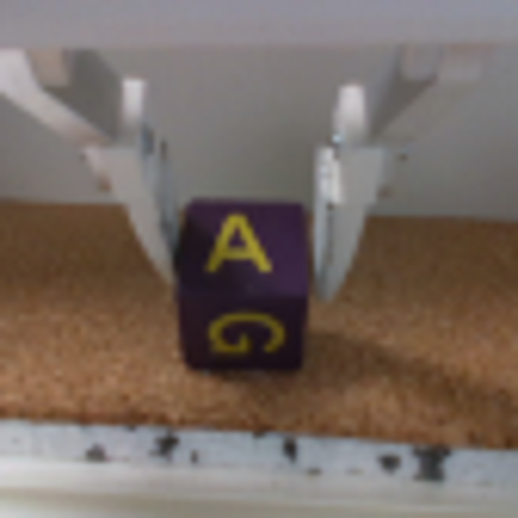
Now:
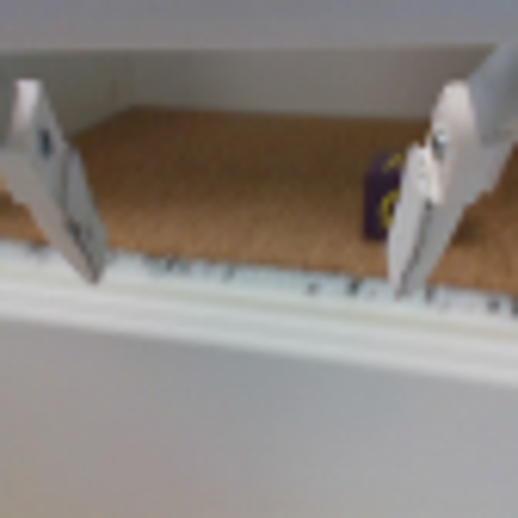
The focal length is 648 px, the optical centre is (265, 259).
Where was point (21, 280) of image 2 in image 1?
out of view
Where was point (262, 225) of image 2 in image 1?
[24, 346]
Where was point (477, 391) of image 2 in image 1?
out of view
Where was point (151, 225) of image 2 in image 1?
out of view
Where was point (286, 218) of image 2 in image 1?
[67, 335]
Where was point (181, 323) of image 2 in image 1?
out of view
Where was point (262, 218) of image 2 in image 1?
[27, 336]
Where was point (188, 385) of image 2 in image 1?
out of view
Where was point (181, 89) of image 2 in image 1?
out of view
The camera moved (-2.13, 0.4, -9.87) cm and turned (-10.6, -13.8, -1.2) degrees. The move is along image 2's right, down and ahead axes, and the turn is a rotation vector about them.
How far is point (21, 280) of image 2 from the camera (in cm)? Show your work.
Match in image 1: out of view, so can't triangulate
Depth ≈ 27.9 cm
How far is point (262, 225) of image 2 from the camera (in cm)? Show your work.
Match in image 1: (24, 346)
Lens distortion: small
Corrected for the turn = (24, 346) rotated by (10.6, 13.8, 1.2) degrees = (191, 220)
Parallax in x = 191 - 262 = -71 px
Pixels from centre = 191 - 265 = -74 px
Depth = (focal length * move right - pixels from centre * move ahead) / parallax = (648 * (-2.13) - (-74) * (-9.87)) / (-71) = (-1380.24 - 730.38) / (-71) = -2110.62 / (-71) = 29.7 cm
